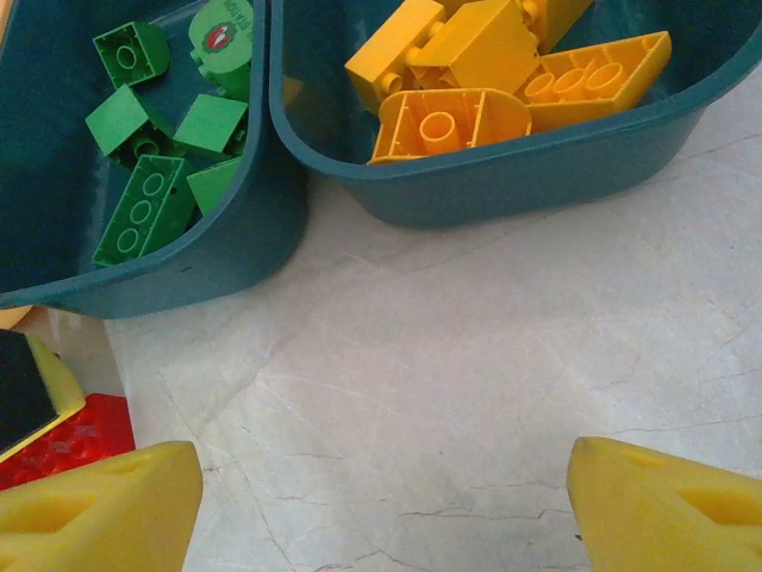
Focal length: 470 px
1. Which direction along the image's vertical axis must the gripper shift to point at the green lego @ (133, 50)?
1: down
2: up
2
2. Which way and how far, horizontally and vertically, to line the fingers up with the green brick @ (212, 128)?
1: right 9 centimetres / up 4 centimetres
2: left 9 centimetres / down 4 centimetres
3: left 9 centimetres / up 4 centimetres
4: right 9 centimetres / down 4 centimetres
3
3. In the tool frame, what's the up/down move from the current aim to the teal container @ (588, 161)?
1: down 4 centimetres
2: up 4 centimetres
2
